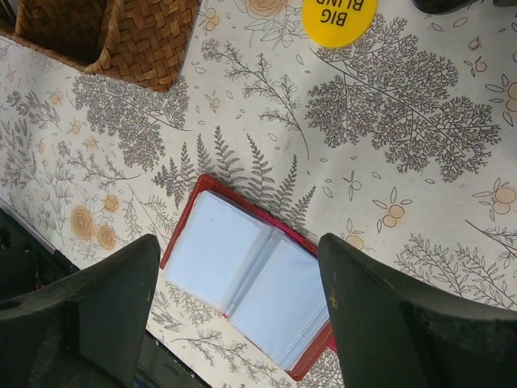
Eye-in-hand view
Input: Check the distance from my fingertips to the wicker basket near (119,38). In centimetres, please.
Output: 17.4 centimetres
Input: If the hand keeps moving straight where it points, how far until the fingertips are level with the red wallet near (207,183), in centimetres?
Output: 12.1 centimetres
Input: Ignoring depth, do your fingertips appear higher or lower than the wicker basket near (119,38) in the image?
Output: lower
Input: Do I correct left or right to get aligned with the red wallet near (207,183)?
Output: left
